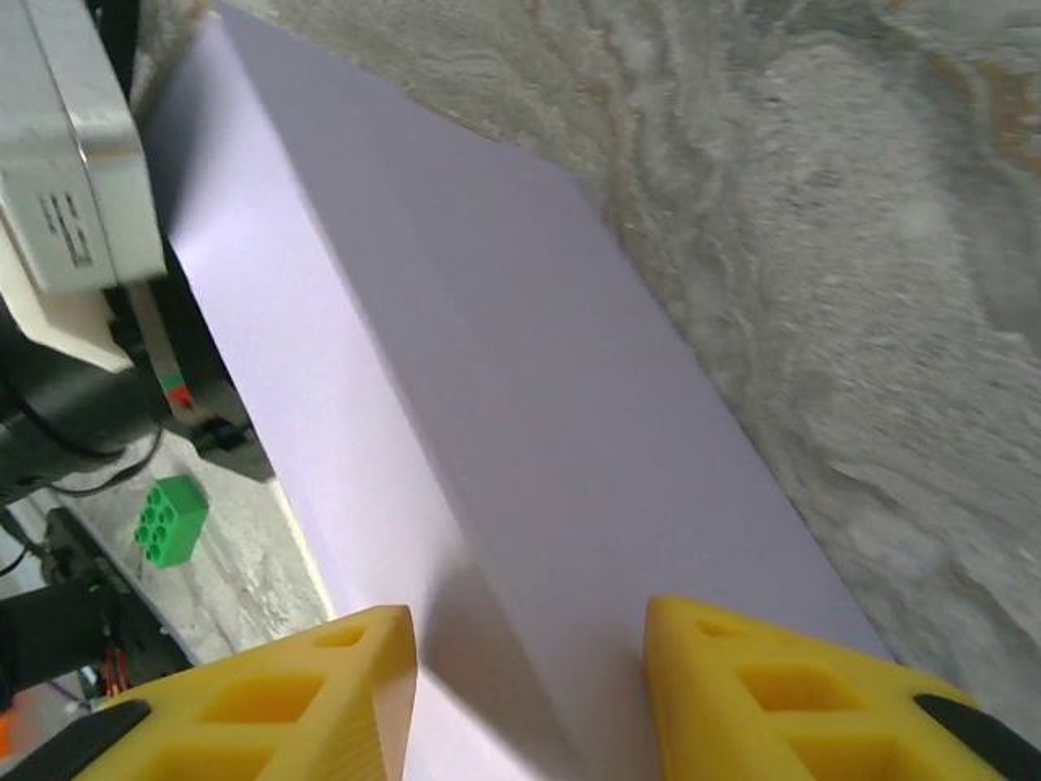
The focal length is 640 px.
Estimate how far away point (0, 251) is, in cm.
11.4
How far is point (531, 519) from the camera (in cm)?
10.1
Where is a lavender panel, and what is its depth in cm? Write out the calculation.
Position in the image: (488, 375)
Opposite edges: (198, 34), (650, 718)
Size in the image = √((650 - 198)² + (718 - 34)²) = 820 px
Physical size ≈ 14.1 cm
Depth = focal length × physical size / size in the image = 640 × 14.1 / 820 = 11.0 cm
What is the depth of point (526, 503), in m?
0.102
